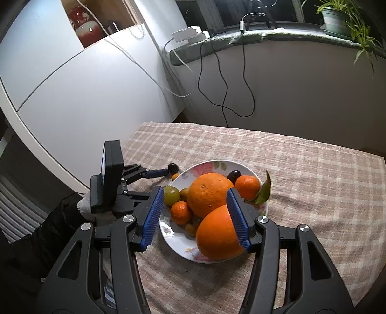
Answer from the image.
**Depth estimate for the white cabinet @ [72, 96], please. (in cm) Tell me briefly.**
About 33.5cm.

**How far from the camera would you say the plum @ [172, 167] is in cm? Tell me briefly.**
Maybe 32.6cm.

**How far is point [319, 159] away from the plum @ [172, 167] in cm? Tell me briefly.**
Somewhere around 31.5cm.

